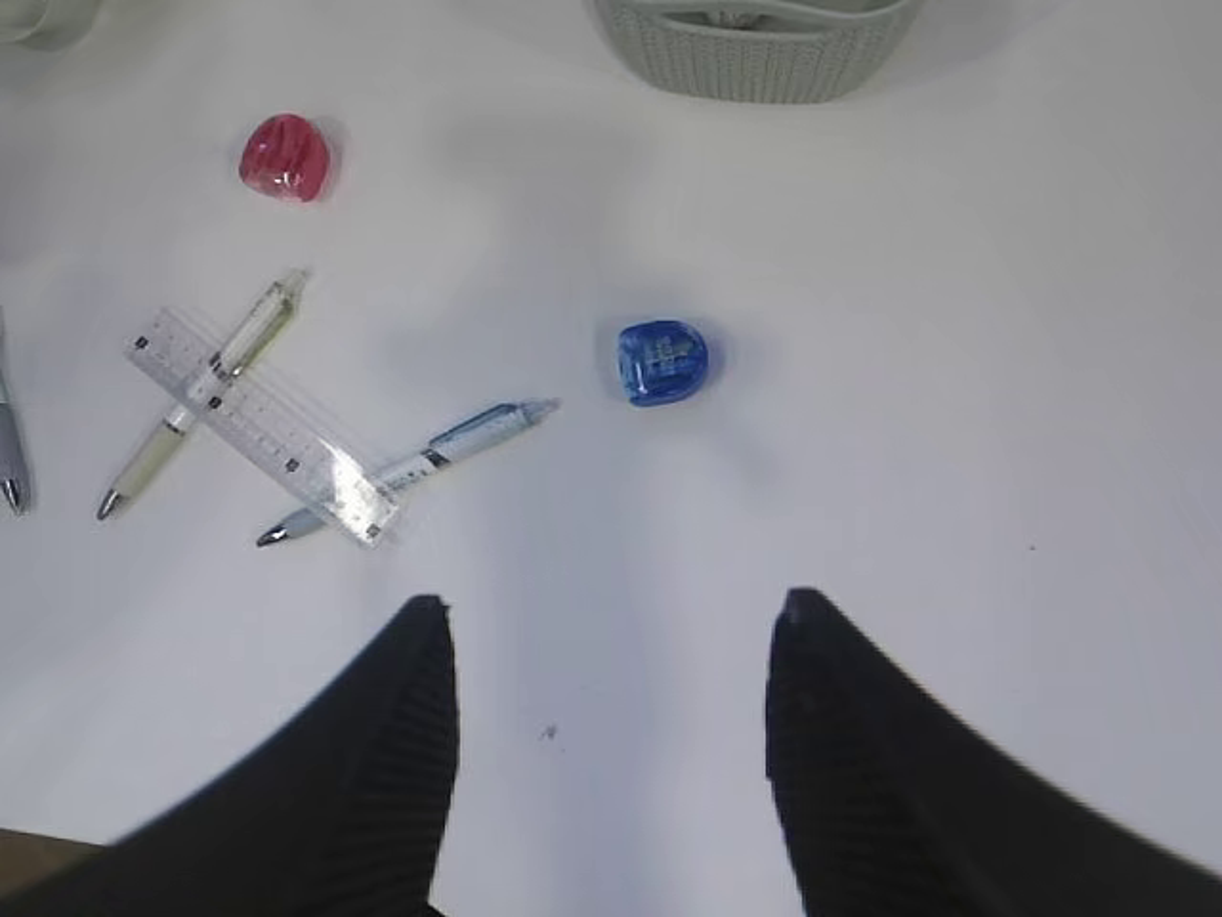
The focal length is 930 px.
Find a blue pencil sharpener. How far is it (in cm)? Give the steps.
Pixel: (659, 362)
Endpoints: (617, 362), (709, 362)
Size in pixels = 709 - 617 = 92 px
Physical size ≈ 4.1 cm
Depth = focal length × physical size / size in pixels = 930 × 4.1 / 92 = 41.4 cm
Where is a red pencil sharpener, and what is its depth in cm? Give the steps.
Pixel: (285, 153)
Endpoints: (276, 197), (303, 117)
Size in pixels = √((303 - 276)² + (197 - 117)²) = 84 px
Physical size ≈ 4.1 cm
Depth = focal length × physical size / size in pixels = 930 × 4.1 / 84 = 45.4 cm
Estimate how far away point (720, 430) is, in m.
0.43
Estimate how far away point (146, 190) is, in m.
0.48
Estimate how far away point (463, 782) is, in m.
0.41
